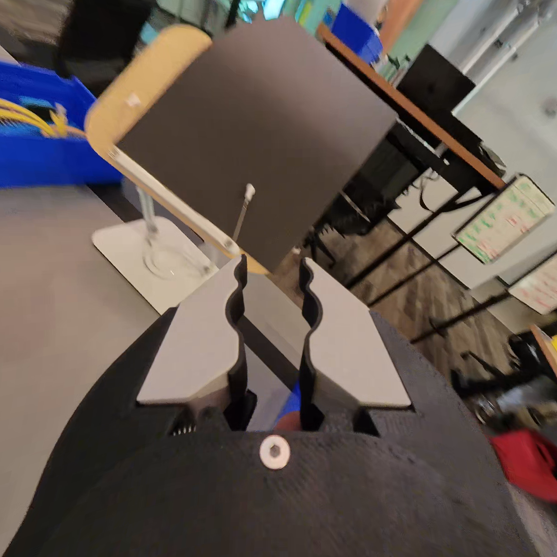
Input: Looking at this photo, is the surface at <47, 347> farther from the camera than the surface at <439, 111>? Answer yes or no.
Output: No.
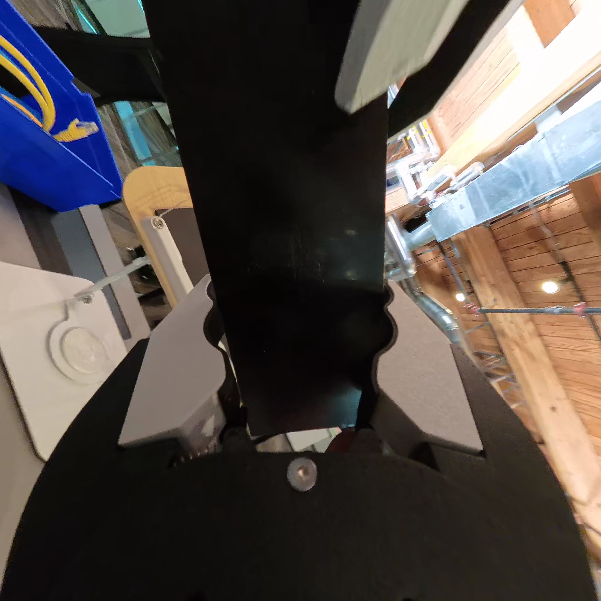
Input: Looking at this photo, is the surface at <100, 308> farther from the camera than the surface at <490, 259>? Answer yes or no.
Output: No.
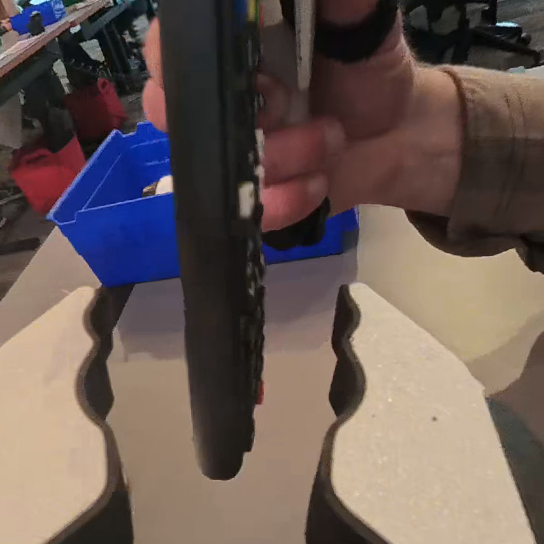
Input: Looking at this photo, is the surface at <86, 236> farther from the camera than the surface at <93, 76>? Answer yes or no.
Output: No.
